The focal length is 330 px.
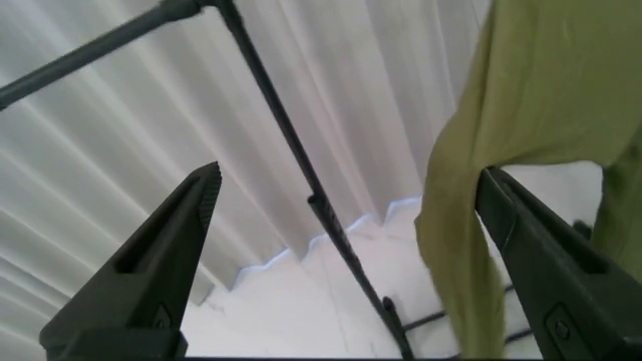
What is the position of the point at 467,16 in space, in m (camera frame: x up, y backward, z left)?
(0.567, -1.090, -0.507)

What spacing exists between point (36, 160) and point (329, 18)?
3.348 feet

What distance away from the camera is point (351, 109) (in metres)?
1.196

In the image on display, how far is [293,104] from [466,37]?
0.654m

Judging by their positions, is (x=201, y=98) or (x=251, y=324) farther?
(x=251, y=324)

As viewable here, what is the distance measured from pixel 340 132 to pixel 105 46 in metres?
0.857

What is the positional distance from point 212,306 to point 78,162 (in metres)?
0.810

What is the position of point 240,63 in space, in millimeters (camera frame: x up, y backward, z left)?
(382, -1034, 251)

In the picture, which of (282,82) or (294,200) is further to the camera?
(294,200)

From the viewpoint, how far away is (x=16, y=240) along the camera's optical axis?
43.50 inches

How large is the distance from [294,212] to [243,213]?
0.728 ft

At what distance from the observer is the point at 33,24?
83.1 centimetres

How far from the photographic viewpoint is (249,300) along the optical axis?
1414 millimetres

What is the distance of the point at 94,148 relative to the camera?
103.4 cm

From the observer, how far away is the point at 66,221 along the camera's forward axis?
1124 mm

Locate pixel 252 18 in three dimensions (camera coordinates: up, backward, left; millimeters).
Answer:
(498, -975, 201)

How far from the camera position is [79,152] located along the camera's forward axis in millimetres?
1017

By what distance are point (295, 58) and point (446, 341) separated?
40.90 inches

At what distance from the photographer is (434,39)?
1.107 m

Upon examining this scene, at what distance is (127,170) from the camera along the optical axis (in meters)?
1.105

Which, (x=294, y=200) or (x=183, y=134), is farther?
(x=294, y=200)
